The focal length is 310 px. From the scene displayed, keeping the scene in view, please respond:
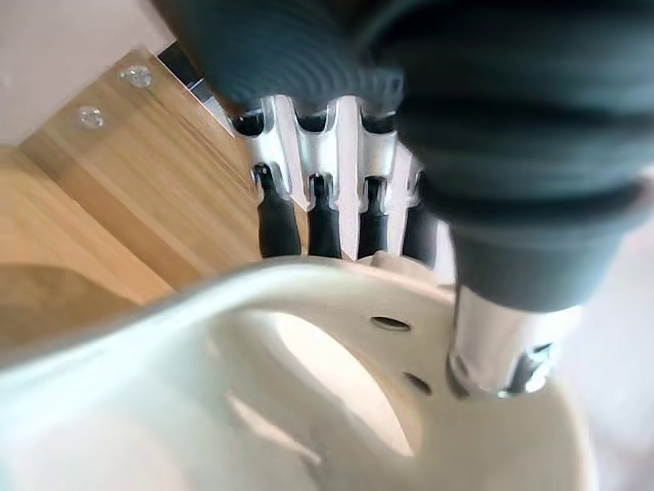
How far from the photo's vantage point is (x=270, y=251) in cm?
12.8

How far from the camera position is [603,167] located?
0.141ft

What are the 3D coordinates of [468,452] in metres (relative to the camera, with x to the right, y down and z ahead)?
(0.044, 0.064, 0.101)

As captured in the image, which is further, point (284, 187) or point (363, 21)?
point (284, 187)

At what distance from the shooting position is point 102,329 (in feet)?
0.277

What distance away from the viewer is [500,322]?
2.33 inches

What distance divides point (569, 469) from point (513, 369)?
0.150ft

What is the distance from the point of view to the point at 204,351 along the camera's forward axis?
0.097m

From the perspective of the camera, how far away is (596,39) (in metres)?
0.036

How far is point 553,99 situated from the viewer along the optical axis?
0.039 m

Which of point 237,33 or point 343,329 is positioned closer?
point 237,33

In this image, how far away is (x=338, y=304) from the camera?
78mm

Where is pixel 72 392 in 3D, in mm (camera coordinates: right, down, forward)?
(-68, 35, 79)

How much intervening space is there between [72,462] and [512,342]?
11.2 cm

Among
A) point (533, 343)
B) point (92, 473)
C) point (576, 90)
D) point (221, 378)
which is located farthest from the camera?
point (221, 378)

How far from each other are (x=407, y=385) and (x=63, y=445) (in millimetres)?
99

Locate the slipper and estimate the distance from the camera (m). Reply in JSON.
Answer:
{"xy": [307, 409], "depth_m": 0.135}

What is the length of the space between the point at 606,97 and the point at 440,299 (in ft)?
0.152
